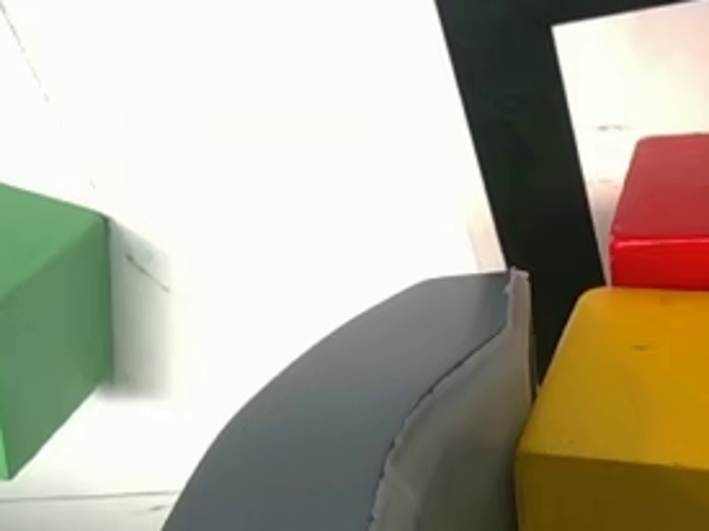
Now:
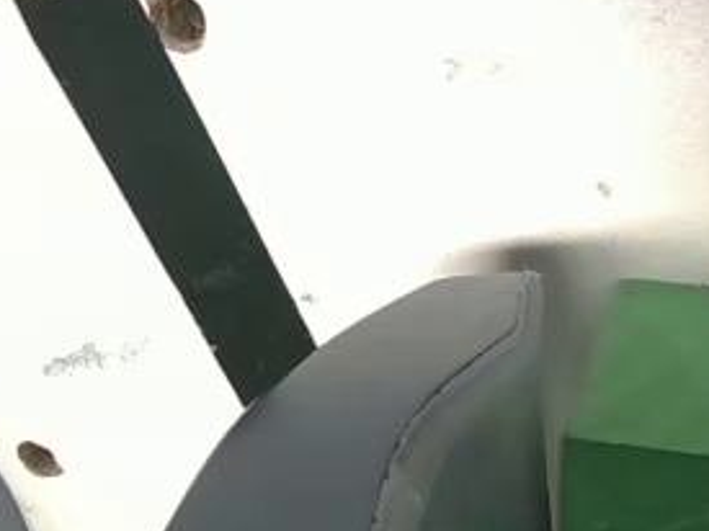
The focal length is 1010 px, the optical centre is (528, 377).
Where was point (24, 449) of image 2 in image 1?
out of view
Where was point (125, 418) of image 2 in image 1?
out of view
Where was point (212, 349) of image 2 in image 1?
out of view
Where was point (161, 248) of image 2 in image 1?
out of view
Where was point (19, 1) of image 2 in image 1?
out of view
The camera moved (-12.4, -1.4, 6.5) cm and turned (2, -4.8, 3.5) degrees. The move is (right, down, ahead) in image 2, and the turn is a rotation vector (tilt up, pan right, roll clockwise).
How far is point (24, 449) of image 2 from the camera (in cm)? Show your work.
In image 1: out of view, so can't triangulate
Depth ≈ 19.8 cm
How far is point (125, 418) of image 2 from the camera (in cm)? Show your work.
In image 1: out of view, so can't triangulate
Depth ≈ 18.7 cm
